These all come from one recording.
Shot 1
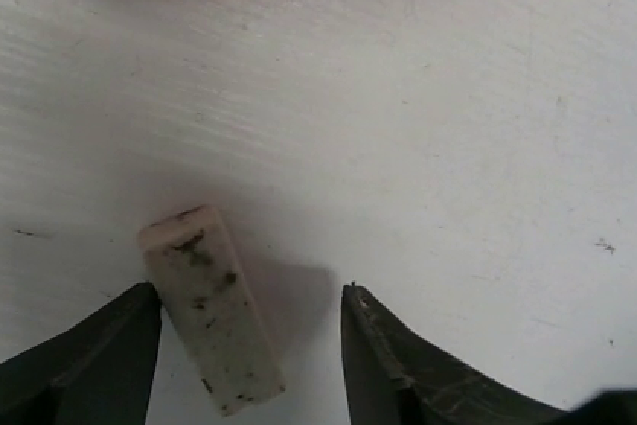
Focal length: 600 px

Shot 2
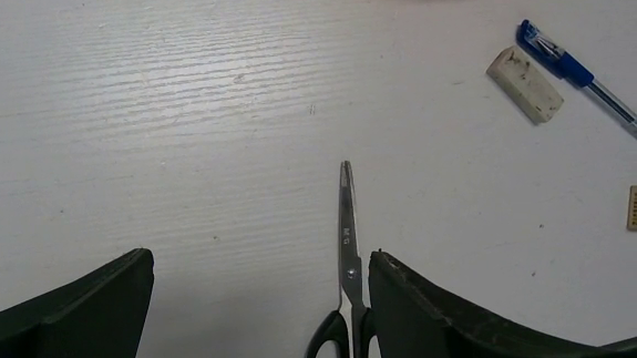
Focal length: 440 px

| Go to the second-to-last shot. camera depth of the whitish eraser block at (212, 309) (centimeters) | 14.4 |
